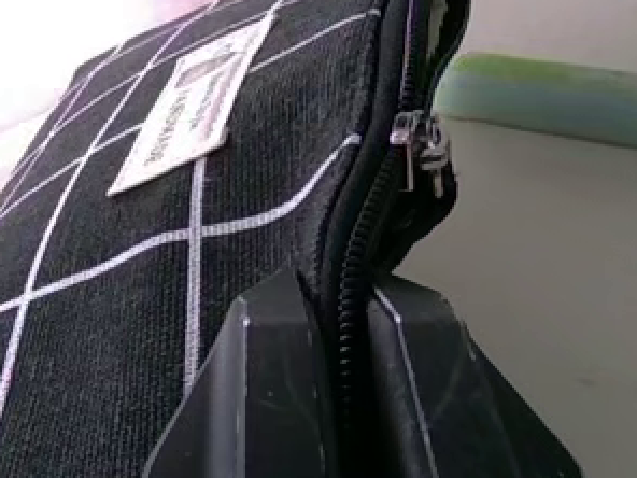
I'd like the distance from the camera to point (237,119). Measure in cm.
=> 15.1 centimeters.
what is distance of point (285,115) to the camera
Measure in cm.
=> 14.2 centimeters.
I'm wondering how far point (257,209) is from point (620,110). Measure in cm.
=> 16.2 centimeters.
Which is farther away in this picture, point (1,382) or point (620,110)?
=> Point (620,110).
